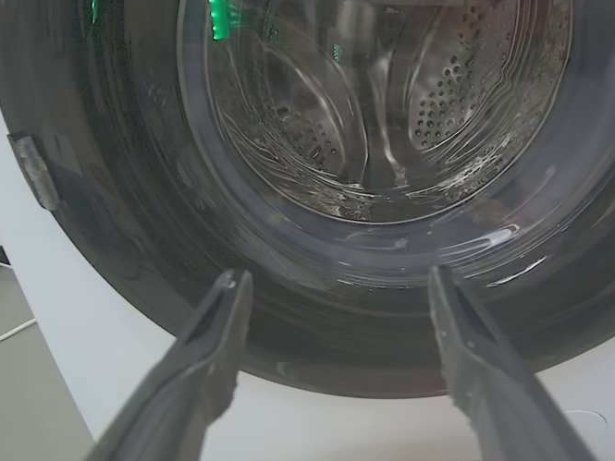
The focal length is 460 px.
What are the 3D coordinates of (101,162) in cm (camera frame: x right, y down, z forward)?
(-12.9, -4.2, 30.0)

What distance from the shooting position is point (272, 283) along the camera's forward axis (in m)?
0.359

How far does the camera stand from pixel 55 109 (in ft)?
0.914

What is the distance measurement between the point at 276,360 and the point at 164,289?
10.5 cm

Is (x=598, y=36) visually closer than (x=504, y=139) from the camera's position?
Yes

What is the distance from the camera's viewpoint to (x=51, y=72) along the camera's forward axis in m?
0.271

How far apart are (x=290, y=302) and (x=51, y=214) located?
0.574 ft

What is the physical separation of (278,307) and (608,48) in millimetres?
306

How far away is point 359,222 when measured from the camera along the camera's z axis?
0.399 m

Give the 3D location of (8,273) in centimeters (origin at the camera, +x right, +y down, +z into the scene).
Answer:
(-65.9, 9.8, 105.4)

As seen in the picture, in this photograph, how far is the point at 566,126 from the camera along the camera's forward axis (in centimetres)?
34.7

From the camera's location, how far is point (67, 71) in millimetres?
273

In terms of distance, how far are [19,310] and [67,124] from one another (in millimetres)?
804

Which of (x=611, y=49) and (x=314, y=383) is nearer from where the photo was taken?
(x=611, y=49)

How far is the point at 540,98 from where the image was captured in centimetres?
34.9

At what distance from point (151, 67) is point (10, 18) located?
0.240ft

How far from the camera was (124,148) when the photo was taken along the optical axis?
0.303 metres

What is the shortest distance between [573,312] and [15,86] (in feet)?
1.332

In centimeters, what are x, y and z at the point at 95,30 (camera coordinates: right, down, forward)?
(-11.8, -11.2, 26.9)

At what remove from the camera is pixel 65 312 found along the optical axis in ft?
1.276
